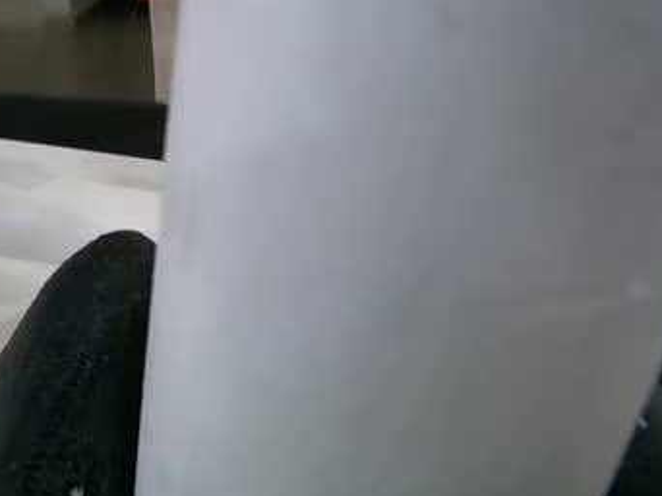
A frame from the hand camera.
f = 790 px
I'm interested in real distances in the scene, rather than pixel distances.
A straight line from the spot at pixel (380, 177) to the spot at pixel (88, 345) would be three centimetres long.
A straight line from the spot at pixel (109, 301) to the spot at pixel (482, 281) would be three centimetres long.
A straight line from the spot at pixel (641, 175) to the spot at pixel (506, 117) would be one centimetre long.
The depth of the spot at pixel (641, 175) is six centimetres.
The spot at pixel (380, 177) lies at roughly six centimetres from the camera.
